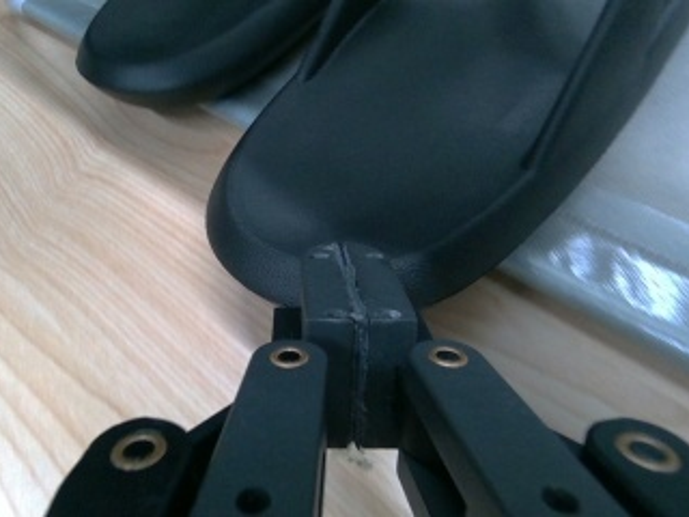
1. Pixel (39, 192) farther than pixel (352, 138) by?
5.3 centimetres.
2. Pixel (59, 233) farther than pixel (392, 477) by?
5.9 centimetres.
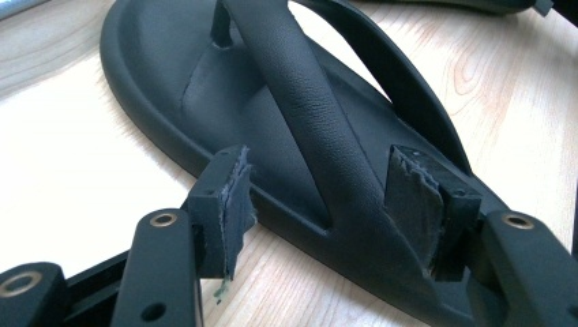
3. Pixel (574, 192) farther than pixel (102, 32) by?
8.0 centimetres.
4. Pixel (44, 248) farther than pixel (443, 251) by?
4.4 centimetres.
